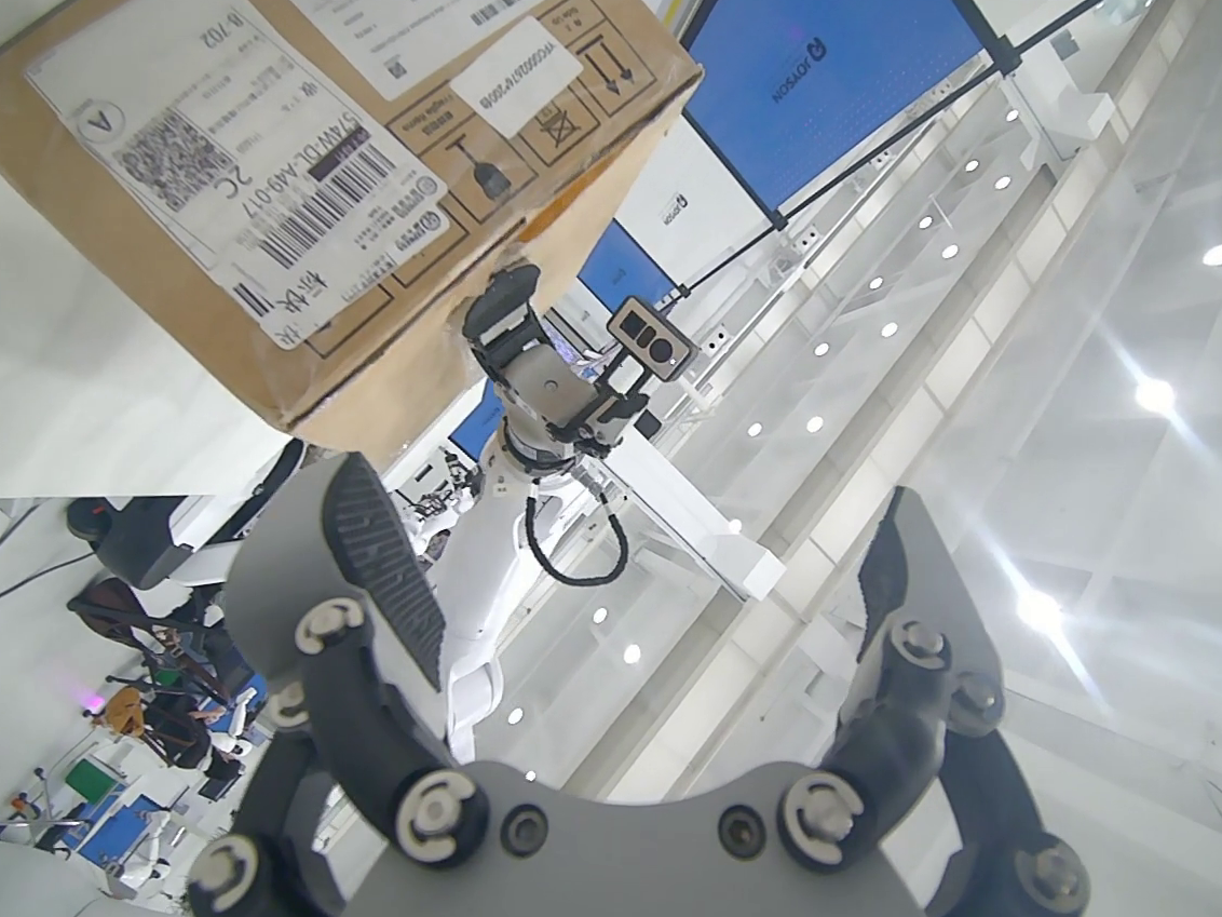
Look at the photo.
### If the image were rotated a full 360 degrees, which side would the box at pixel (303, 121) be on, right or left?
left

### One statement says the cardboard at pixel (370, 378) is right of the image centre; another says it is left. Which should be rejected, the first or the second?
the first

